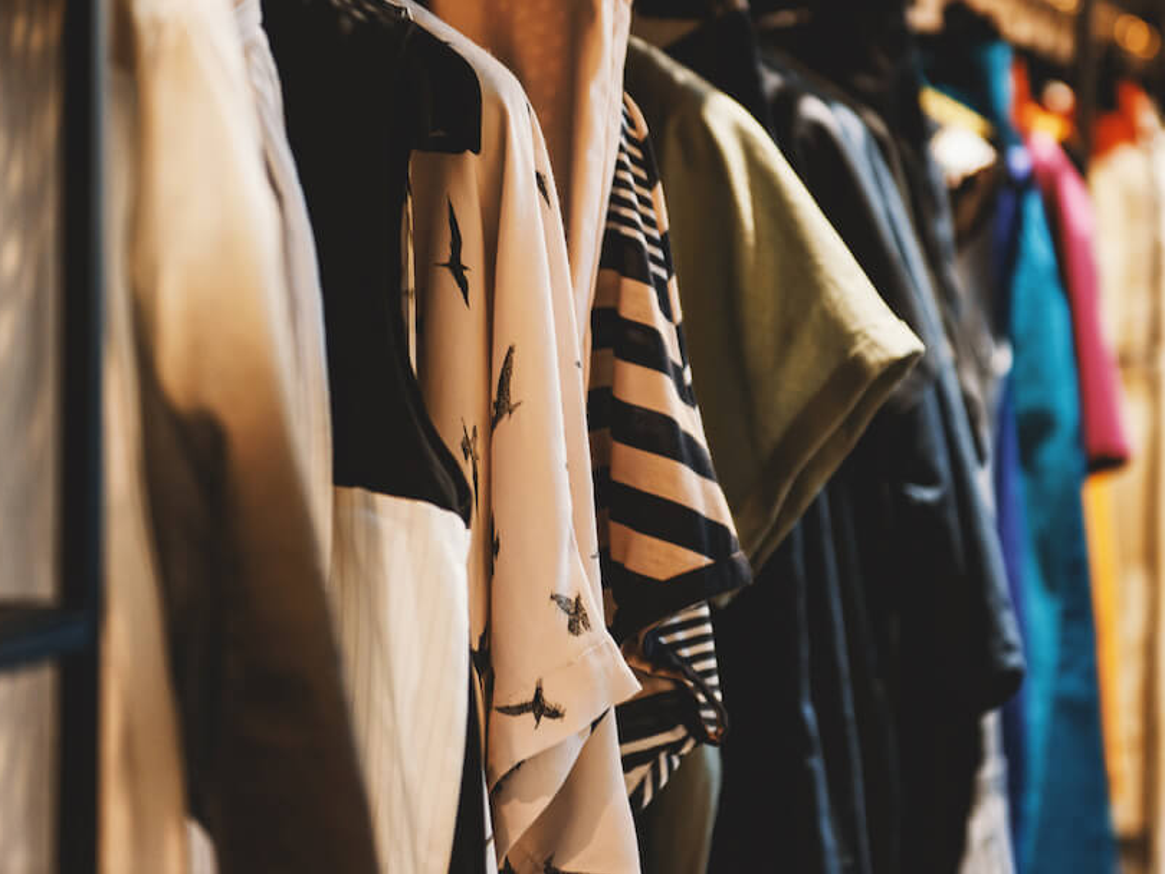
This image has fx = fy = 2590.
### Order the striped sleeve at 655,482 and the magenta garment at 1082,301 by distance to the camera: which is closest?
Out of the striped sleeve at 655,482 and the magenta garment at 1082,301, closest to the camera is the striped sleeve.

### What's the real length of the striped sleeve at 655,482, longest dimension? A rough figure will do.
The overall length of the striped sleeve at 655,482 works out to 0.4 m.

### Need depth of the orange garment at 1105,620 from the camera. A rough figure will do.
The distance from the camera to the orange garment at 1105,620 is 2.0 m.

